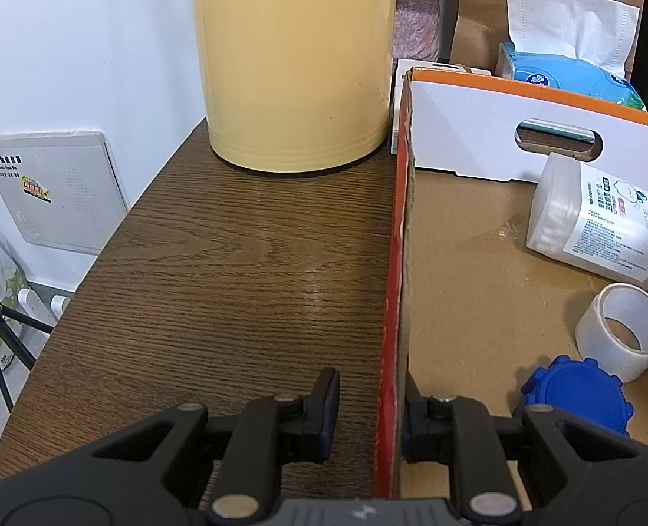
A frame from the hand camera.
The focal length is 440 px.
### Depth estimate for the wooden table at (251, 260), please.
Approx. 9.7 in.

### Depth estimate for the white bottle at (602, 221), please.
Approx. 7.8 in.

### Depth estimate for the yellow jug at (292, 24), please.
Approx. 8.8 in.

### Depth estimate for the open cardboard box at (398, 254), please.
Approx. 5.8 in.

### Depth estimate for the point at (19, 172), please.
Approx. 31.8 in.

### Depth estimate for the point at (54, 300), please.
Approx. 41.8 in.

